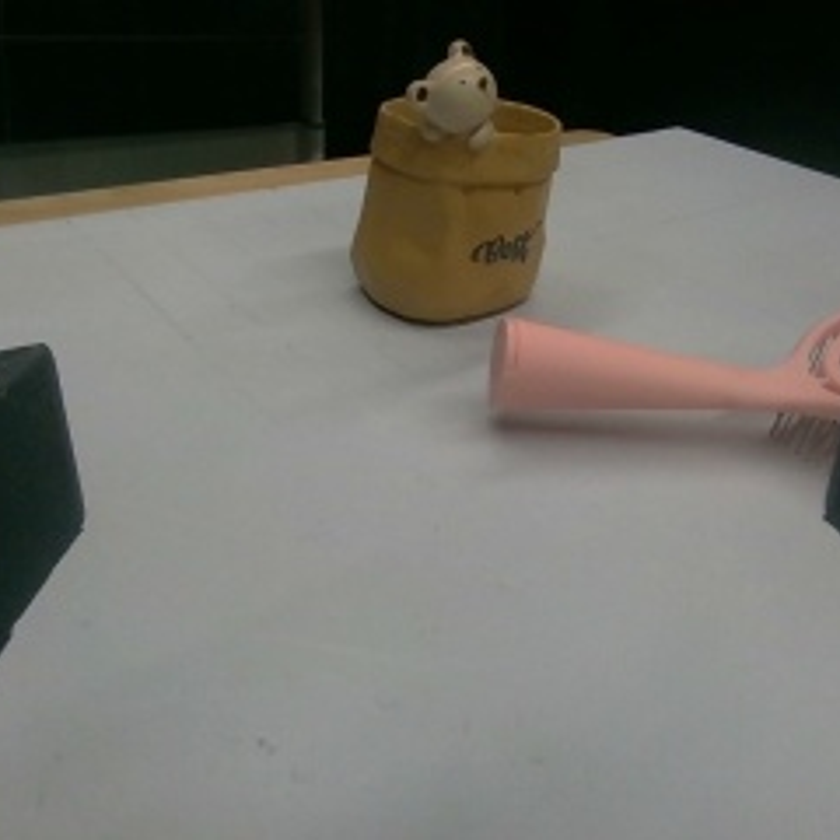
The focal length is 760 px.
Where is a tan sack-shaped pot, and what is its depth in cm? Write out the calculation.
Position in the image: (449, 232)
Edge pixels: (364, 195), (543, 225)
Span in the image = √((543 − 364)² + (225 − 195)²) = 181 px
Actual span ≈ 7.5 cm
Distance = focal length × actual span ÷ span in the image = 760 × 7.5 ÷ 181 = 31.5 cm
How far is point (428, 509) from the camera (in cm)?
21.9
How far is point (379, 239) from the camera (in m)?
0.307
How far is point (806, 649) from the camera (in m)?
0.187
